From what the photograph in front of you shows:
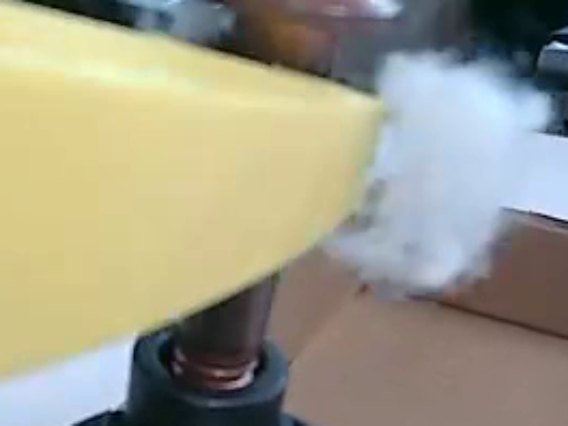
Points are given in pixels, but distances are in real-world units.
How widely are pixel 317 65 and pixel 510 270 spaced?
0.788ft

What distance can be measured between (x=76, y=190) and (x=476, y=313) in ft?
0.927

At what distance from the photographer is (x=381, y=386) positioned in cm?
29.3

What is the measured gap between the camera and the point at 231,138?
0.068 m

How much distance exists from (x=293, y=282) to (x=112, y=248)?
242 millimetres

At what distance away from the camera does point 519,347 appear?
12.19 inches

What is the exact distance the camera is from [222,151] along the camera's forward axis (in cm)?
6.8

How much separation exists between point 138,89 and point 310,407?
9.27 inches

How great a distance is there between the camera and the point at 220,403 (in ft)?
0.347

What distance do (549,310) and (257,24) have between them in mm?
249

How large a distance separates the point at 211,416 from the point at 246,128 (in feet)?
0.153

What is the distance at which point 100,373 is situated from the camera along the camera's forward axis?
30.6cm

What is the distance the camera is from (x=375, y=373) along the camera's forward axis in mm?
299

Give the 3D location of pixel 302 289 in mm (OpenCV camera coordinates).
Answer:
(6, 24, 307)

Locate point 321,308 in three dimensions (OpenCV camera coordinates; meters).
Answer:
(0.012, 0.032, 0.319)

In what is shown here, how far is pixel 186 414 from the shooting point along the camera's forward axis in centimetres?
10.6

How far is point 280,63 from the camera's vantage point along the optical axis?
0.096m

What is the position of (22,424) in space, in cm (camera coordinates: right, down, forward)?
(-7.8, 6.3, 28.3)
